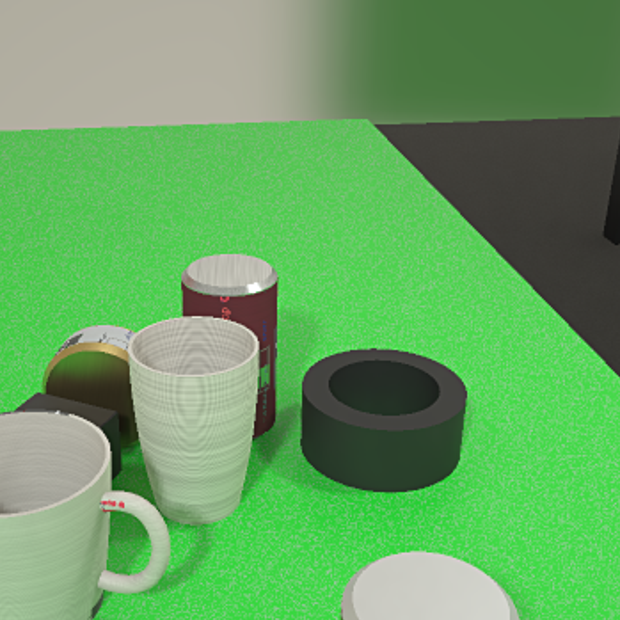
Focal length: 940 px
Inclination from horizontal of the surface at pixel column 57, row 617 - 83 deg
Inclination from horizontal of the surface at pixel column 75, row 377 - 90 deg
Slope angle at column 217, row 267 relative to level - 0 deg
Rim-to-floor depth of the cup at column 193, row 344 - 4 in
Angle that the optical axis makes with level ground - 25 deg
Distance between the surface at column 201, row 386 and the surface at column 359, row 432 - 5 in
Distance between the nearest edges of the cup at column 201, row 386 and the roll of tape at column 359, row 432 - 2 in
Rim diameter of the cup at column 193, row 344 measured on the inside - 3 in
